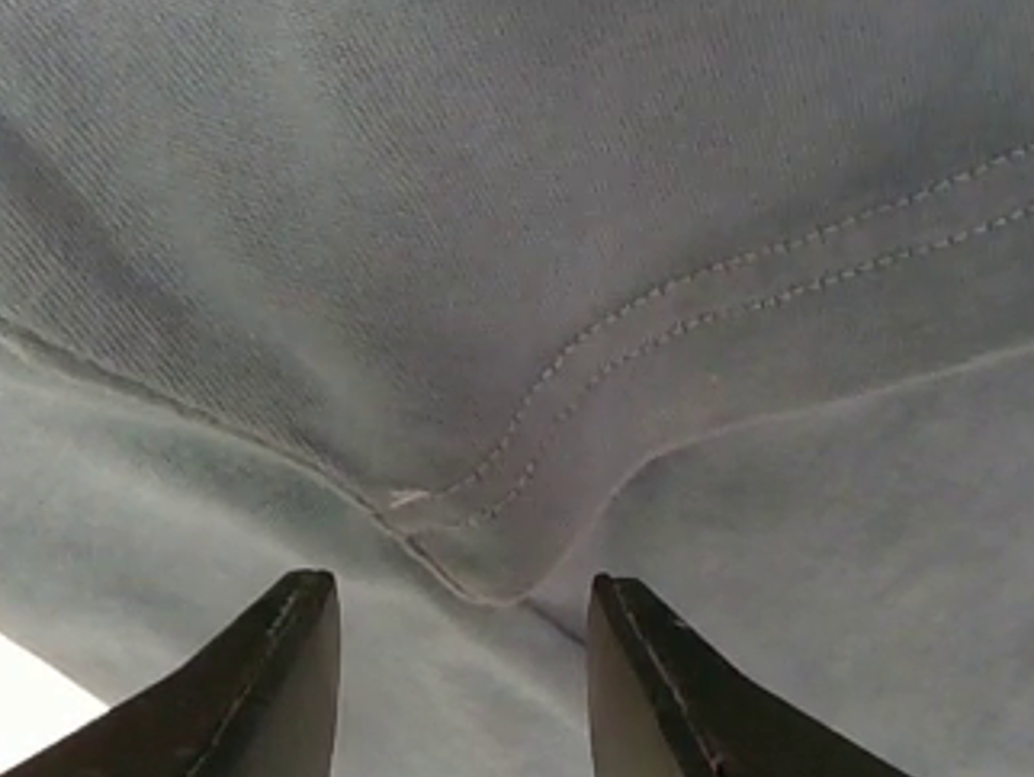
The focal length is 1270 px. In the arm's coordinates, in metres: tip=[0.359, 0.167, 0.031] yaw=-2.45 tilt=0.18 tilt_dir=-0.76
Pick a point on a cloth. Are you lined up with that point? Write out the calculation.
Cloth: pixel (836, 149)
Spot straight below the gripper: (460, 544)
Gap right in the image ≈ 0.039 m
Gap up in the image ≈ 0.050 m
Image right, in the arm's axes = (cos(yaw), sin(yaw)) = (cos(-2.45), sin(-2.45)) = (-0.770, -0.638)
Image up, in the arm's axes = (-sin(yaw), cos(yaw)) = (0.638, -0.770)
Move = gap right × image right + gap up × image up = 0.039 × (-0.770, -0.638) + 0.050 × (0.638, -0.770) = (0.002, -0.063) m
Target = tip + move = (0.359, 0.167) + (0.002, -0.063) = (0.361, 0.104) m
Distance to move = √(0.002² + (-0.063)²) = 0.063 m
Lined up (within 0.02 m)? 0.063 ≥ 0.02, so no
